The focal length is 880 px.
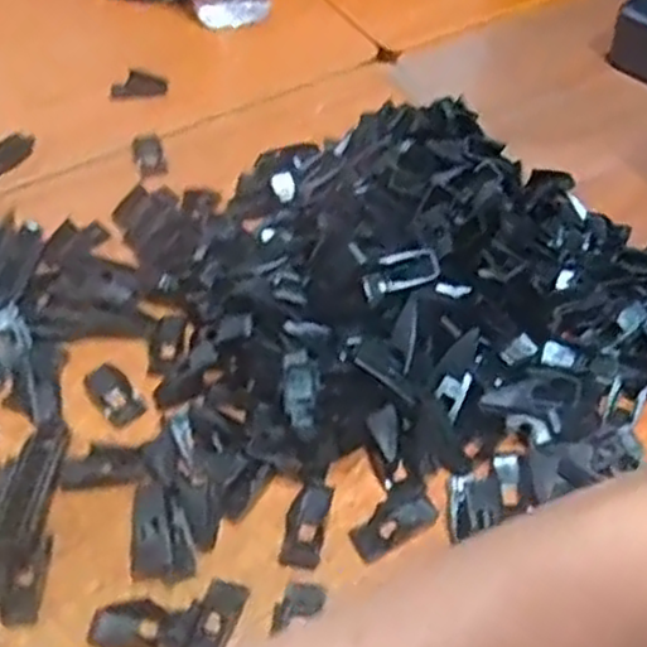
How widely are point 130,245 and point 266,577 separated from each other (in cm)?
24.7

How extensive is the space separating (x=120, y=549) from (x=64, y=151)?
0.31 meters

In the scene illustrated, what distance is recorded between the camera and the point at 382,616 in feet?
1.00

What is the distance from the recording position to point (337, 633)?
1.011 ft

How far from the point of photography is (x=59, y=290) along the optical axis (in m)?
0.54

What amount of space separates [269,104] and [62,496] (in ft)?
1.13

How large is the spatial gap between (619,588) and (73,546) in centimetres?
26.7

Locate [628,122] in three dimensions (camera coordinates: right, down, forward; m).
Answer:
(0.229, -0.151, 0.634)

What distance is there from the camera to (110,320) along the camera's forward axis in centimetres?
52.9

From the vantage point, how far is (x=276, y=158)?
60.9cm

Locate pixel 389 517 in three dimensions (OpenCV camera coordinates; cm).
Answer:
(3.3, 9.4, 43.2)

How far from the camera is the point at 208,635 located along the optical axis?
405 mm

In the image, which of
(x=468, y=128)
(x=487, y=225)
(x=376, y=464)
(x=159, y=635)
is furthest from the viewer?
(x=468, y=128)

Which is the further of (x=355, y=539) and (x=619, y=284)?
(x=619, y=284)

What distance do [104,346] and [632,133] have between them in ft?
1.29

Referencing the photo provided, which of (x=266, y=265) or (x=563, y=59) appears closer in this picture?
(x=266, y=265)

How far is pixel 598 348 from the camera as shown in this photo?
0.47 meters

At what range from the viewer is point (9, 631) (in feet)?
1.37

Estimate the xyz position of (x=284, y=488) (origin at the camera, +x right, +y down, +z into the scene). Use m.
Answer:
(-0.018, 0.082, 0.451)

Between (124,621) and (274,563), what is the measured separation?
6.8 cm

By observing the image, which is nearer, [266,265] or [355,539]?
[355,539]

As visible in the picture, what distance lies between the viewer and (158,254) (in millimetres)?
560

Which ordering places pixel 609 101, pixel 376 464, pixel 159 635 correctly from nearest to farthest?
1. pixel 159 635
2. pixel 376 464
3. pixel 609 101
